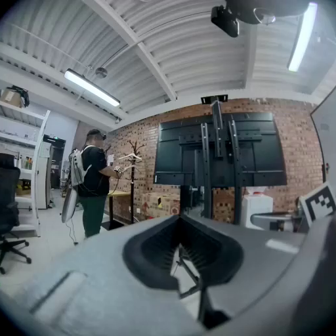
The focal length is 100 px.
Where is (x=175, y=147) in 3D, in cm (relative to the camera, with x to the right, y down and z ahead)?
(6.8, -18.8, 88.0)

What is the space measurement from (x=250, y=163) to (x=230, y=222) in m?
0.959

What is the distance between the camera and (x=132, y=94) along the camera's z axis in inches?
70.54

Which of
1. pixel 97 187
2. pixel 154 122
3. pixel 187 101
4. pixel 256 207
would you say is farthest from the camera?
pixel 154 122

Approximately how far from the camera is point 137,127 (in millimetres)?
2127

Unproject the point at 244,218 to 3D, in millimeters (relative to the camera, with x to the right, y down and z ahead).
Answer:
(807, 551, 816)

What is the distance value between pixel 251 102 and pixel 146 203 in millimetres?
2244

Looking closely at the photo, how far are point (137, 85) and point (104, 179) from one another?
1.805 meters

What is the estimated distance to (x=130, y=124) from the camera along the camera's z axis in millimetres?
2259

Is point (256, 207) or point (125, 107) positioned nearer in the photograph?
point (256, 207)

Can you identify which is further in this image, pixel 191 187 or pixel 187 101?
pixel 187 101

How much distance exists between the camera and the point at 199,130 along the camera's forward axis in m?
0.754

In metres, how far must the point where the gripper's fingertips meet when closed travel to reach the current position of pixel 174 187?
1.470

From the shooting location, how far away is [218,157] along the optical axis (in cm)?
64.1

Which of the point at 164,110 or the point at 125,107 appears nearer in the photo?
the point at 164,110

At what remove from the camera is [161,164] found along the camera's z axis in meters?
0.912

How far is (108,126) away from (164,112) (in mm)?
1676

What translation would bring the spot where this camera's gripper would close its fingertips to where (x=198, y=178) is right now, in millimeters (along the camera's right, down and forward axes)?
(213, 29, 607)

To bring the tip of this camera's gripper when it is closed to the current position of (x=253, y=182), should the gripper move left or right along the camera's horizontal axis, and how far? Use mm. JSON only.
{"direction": "right", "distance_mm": 595}

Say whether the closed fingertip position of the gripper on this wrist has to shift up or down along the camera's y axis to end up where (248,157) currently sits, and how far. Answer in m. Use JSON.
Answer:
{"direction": "up", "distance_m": 0.129}

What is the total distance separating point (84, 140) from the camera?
116.04 inches

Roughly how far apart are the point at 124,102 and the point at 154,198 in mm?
2282

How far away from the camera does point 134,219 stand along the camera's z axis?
182.3cm

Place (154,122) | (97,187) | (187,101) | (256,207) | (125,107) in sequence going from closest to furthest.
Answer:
(256,207)
(97,187)
(187,101)
(154,122)
(125,107)

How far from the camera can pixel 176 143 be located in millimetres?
882

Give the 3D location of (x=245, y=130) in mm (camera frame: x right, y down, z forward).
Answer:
(561, -279, 579)

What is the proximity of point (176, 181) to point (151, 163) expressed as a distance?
111.0 centimetres
